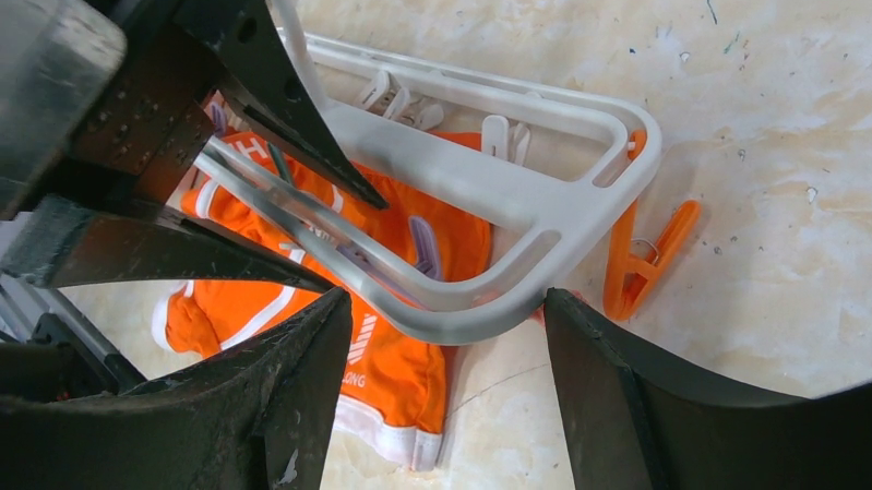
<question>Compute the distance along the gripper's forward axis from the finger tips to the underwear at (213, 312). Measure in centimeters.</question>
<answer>9.0 cm.</answer>
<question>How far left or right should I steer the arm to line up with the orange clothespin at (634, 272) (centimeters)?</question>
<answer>Right by 7.7 cm.</answer>
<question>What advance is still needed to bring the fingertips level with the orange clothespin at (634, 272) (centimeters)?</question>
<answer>3.5 cm.</answer>
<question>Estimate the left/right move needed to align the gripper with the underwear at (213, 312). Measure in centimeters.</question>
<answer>Left by 17.2 cm.</answer>
